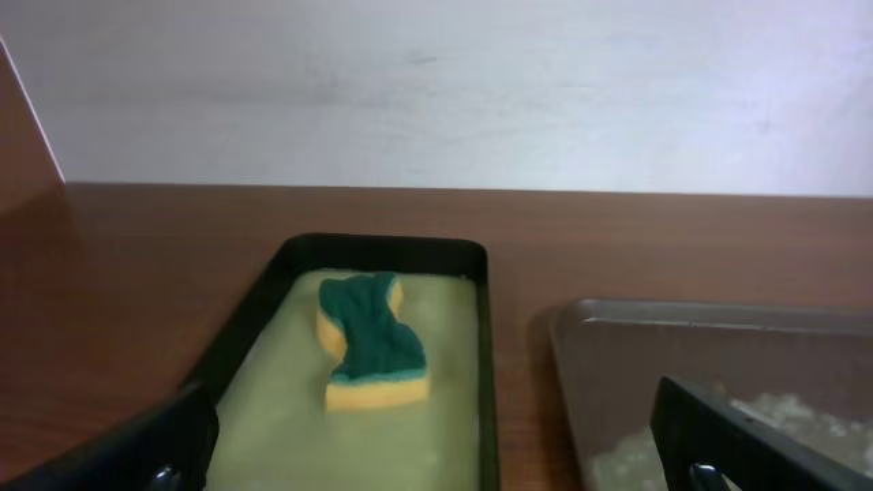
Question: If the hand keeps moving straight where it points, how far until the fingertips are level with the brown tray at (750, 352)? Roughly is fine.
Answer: about 0.20 meters

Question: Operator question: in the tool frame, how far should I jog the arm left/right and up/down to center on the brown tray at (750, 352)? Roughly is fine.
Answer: 0.25 meters right, 0.16 meters down

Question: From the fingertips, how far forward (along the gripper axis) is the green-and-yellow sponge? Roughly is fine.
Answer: about 0.15 meters

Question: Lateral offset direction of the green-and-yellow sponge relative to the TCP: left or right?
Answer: left

